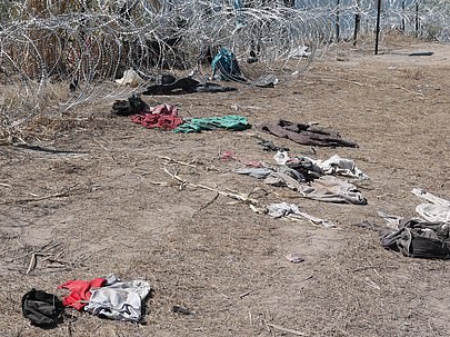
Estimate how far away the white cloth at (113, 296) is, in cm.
412.9
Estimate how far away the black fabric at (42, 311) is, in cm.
398.4
